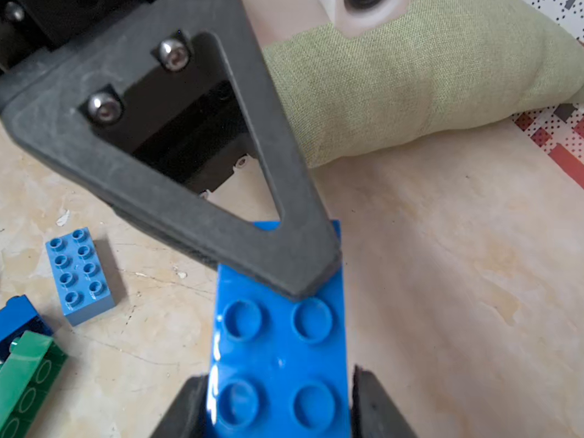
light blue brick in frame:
1
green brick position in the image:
x=10, y=405
